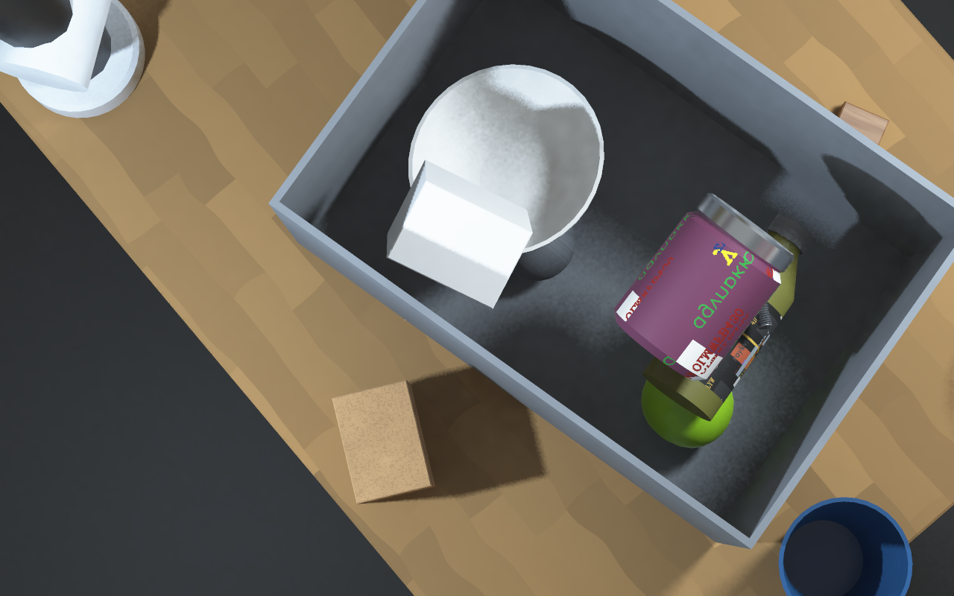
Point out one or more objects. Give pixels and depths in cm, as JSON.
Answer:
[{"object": "cup", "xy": [845, 551], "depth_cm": 161.1}, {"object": "jar", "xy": [703, 288], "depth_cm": 142.4}]

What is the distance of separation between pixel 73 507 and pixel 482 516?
891 millimetres

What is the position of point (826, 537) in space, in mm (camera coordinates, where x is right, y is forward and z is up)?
(256, 1612, -175)

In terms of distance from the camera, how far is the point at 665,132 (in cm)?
164.1

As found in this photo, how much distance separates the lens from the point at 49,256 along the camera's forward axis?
241.5 cm

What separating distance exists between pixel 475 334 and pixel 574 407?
0.090 m

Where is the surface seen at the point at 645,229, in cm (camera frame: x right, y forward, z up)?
(12.5, 163.5, 5.1)

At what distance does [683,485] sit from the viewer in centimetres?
161.7

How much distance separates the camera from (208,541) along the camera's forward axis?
238.5 cm

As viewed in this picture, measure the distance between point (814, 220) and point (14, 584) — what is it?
1.122 meters

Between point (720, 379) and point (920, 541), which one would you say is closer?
point (720, 379)

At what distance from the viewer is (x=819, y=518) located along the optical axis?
1599mm

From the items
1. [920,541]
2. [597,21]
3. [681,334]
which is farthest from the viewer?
[920,541]

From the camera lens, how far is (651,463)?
5.311ft

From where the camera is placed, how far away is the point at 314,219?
1.602 meters

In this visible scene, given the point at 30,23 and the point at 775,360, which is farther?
the point at 775,360

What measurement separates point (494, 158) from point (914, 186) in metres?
0.319

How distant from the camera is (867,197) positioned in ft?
5.075
